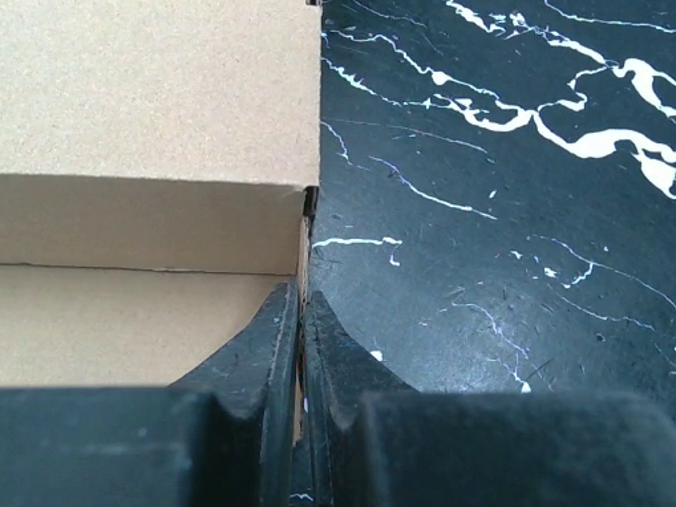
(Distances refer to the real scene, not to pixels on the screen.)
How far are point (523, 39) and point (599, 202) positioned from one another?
0.084m

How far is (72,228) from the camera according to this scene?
0.146m

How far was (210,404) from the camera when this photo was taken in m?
0.038

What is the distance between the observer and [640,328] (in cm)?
19.2

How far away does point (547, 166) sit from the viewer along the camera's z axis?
21.3cm

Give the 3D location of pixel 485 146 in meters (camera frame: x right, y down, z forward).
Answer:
(0.060, -0.043, 0.213)

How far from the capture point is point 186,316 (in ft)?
0.568

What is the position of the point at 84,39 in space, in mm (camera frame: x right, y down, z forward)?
(-69, -59, 136)

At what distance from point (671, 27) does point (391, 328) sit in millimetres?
203

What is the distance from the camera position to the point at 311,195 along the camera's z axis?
0.132 metres

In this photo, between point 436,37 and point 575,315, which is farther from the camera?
point 436,37

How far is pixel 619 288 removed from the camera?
0.197 metres

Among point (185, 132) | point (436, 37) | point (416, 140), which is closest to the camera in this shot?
point (185, 132)

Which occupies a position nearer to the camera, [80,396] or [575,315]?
[80,396]

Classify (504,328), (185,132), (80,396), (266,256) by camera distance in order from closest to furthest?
(80,396), (185,132), (266,256), (504,328)

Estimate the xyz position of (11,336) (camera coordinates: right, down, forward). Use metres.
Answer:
(-0.107, 0.027, 0.164)

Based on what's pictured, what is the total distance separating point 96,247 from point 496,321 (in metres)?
0.136

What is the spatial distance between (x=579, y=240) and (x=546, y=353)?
47 millimetres

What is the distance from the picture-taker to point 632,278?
0.653 ft

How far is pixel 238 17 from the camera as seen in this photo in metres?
0.144

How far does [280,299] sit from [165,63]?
2.77 inches

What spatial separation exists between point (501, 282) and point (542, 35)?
0.406 ft

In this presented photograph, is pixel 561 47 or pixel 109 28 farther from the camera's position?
pixel 561 47
